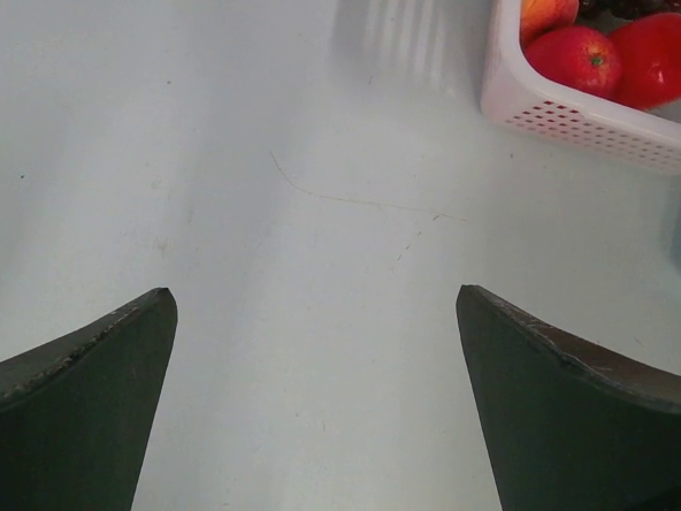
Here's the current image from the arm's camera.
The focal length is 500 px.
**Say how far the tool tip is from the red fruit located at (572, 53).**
My estimate: 0.325 meters.

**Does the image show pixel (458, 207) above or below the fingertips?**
In the image, pixel (458, 207) is above the fingertips.

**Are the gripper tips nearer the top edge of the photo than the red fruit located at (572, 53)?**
No.

